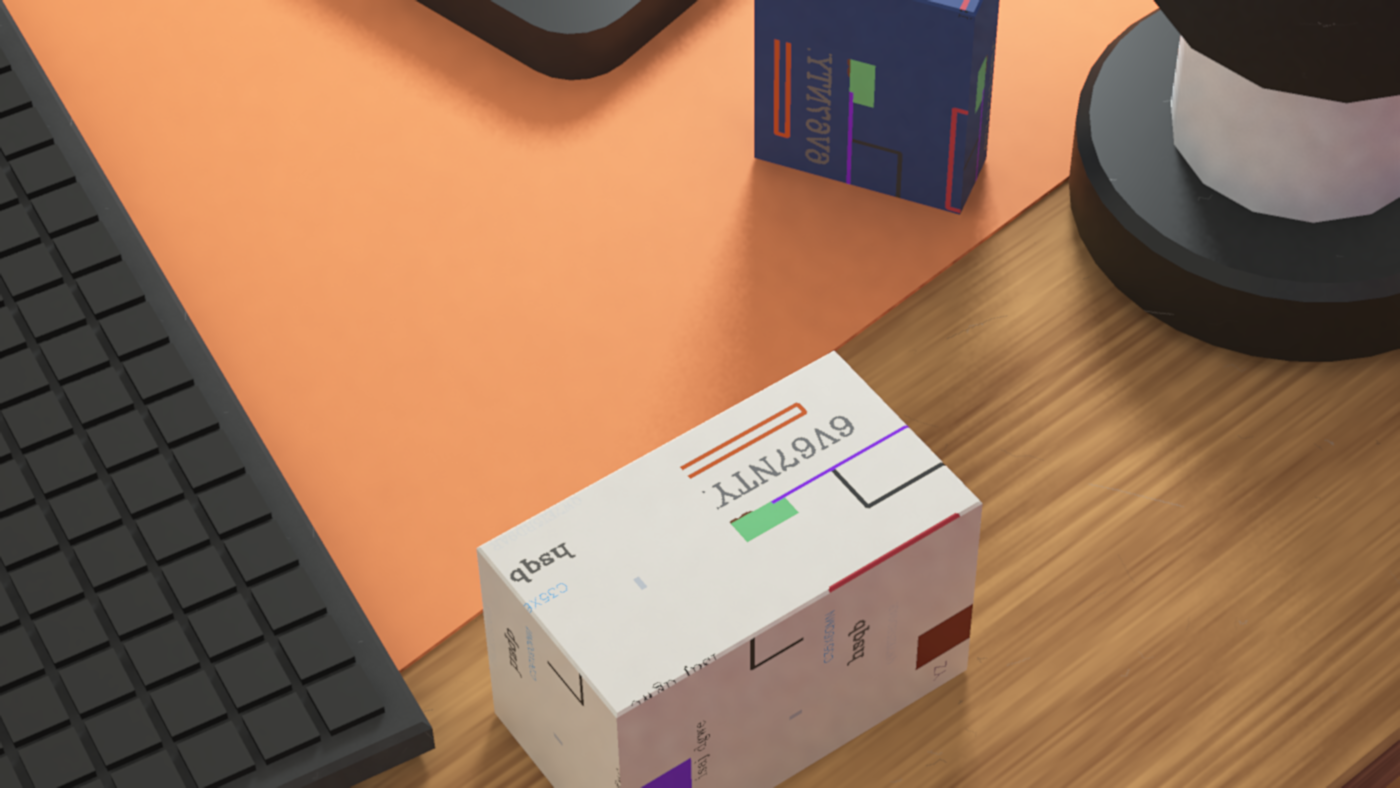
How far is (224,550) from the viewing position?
87.9 cm

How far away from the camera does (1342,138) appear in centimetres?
90.0

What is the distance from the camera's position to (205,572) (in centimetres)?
87.0

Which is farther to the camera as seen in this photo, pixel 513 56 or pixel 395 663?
pixel 513 56

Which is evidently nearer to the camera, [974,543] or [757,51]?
[974,543]

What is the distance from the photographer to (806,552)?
0.799m

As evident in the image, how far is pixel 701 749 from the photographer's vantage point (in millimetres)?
805

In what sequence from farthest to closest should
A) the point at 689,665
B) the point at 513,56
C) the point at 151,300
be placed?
the point at 513,56
the point at 151,300
the point at 689,665

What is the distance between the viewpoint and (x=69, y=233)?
0.954m

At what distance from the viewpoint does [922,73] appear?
3.073ft

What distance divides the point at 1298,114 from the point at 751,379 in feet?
0.587

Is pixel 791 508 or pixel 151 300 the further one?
pixel 151 300

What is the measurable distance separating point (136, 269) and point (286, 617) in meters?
0.145

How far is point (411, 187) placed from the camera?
98.8 centimetres

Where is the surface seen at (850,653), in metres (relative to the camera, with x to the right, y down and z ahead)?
(0.040, 0.068, 0.820)

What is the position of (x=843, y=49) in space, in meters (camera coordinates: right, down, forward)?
(0.043, -0.104, 0.942)

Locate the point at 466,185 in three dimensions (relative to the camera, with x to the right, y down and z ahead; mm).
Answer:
(-74, -66, 988)

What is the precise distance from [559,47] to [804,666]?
0.918ft

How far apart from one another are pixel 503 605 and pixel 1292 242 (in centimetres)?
27.3

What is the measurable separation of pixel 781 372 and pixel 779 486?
0.419 ft

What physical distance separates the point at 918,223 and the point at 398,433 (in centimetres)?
17.9

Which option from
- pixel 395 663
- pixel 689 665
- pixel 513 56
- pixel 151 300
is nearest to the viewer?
pixel 689 665

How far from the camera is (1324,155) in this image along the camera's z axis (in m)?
0.904
